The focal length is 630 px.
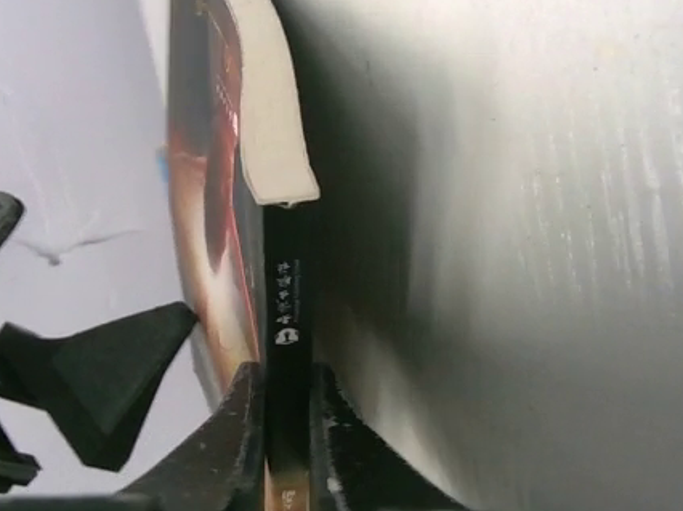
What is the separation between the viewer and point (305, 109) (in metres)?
0.157

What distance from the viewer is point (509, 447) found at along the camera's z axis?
0.102m

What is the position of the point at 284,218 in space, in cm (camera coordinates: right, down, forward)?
(-0.9, -0.6, 10.0)

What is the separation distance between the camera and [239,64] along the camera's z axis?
0.404 ft

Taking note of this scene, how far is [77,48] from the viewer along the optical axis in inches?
19.42

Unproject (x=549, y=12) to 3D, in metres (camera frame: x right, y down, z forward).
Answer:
(0.023, -0.027, 0.072)

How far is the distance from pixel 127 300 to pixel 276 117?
45.3 cm

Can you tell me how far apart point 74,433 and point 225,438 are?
195 millimetres

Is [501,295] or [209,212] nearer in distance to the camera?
[501,295]

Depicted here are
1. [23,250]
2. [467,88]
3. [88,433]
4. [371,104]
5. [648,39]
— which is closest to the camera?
[648,39]

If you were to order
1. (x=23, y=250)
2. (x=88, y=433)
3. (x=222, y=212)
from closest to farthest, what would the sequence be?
(x=222, y=212) → (x=88, y=433) → (x=23, y=250)

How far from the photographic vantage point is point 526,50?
7.7cm

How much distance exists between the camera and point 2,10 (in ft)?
1.551

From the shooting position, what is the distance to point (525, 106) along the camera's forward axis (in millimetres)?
80

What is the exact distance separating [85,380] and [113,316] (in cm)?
26.8

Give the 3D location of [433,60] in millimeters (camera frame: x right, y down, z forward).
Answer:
(14, -29, 97)

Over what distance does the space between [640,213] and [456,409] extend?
0.061m

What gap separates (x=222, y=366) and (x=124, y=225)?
353 mm

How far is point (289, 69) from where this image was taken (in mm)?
119

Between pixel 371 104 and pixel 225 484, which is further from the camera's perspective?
pixel 371 104

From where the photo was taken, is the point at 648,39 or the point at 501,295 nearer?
the point at 648,39

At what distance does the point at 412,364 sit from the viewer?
5.15 inches
